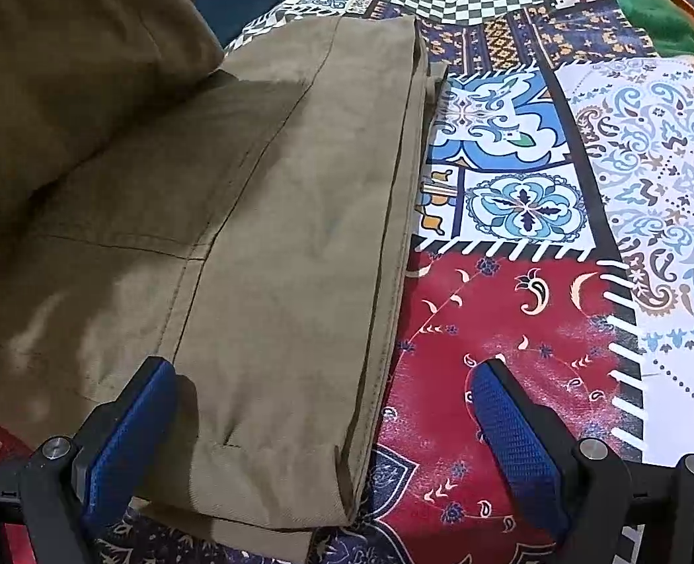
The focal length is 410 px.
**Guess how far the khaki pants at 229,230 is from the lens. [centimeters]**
about 14.4cm

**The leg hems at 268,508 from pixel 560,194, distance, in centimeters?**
about 18.2cm

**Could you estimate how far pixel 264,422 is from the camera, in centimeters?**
about 11.1cm

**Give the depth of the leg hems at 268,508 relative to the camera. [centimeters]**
about 9.8cm

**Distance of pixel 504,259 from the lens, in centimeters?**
about 15.9cm

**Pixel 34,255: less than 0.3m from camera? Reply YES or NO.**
YES

